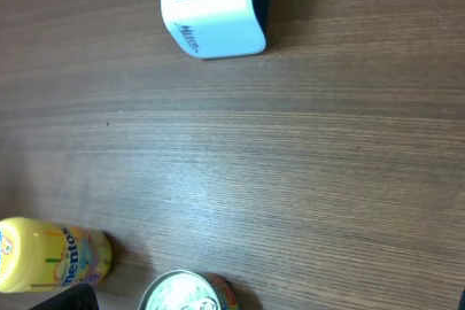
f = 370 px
If the gripper moves right in the camera's view, relative to the small yellow plastic bottle at (37,255) is it heading away from it or toward it?
=> away from it
If this image were rotated 180 degrees, which side of the small yellow plastic bottle at (37,255) would the gripper be on, right or left?
=> left
